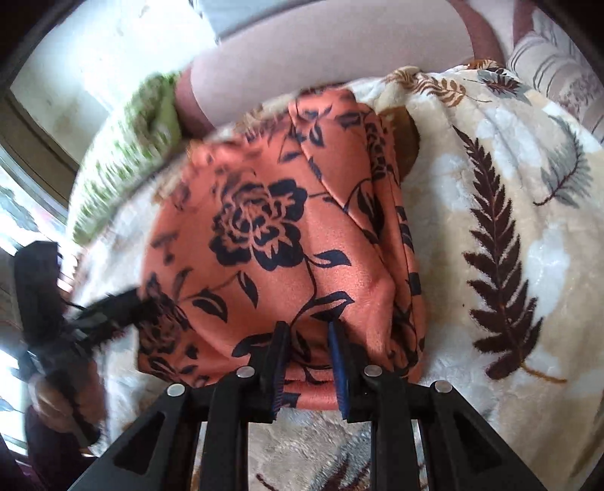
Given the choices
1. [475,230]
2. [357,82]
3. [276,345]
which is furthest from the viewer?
[357,82]

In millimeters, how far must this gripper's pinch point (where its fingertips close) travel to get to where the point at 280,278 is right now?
33

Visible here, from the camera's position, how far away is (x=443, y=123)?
17.7cm

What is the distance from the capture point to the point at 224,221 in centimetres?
16.3

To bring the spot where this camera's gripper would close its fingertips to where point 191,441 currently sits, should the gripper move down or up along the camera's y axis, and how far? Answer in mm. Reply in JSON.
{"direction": "down", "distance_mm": 20}

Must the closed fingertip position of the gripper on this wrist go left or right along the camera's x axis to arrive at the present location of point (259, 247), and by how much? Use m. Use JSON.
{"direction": "left", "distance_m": 0.030}

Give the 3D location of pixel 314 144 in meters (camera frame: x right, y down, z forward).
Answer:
(0.006, -0.086, 0.148)

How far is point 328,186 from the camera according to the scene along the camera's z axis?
13.4cm

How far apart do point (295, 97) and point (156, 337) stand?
17.18 inches

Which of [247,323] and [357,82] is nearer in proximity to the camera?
[247,323]

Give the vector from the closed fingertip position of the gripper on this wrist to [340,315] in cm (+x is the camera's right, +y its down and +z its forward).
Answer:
(1.6, -1.1, -1.6)

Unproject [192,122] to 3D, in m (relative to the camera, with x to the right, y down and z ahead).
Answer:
(-0.283, -0.355, 0.444)

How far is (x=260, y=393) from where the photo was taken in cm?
7.1

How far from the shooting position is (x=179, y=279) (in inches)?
6.00

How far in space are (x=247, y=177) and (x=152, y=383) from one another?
0.711 feet

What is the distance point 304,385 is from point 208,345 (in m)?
0.07

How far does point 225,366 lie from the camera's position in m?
0.13

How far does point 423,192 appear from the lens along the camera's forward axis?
16.5 centimetres

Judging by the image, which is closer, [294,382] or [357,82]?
[294,382]

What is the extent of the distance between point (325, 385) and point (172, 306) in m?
0.12

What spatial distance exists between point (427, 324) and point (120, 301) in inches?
8.59

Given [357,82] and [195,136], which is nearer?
[357,82]

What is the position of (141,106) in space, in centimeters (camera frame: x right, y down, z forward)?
(-41.4, -39.9, 36.4)

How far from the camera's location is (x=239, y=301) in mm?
137

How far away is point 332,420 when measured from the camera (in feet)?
0.37

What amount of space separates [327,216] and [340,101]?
90 millimetres

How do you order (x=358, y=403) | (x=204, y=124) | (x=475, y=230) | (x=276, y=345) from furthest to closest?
1. (x=204, y=124)
2. (x=475, y=230)
3. (x=276, y=345)
4. (x=358, y=403)
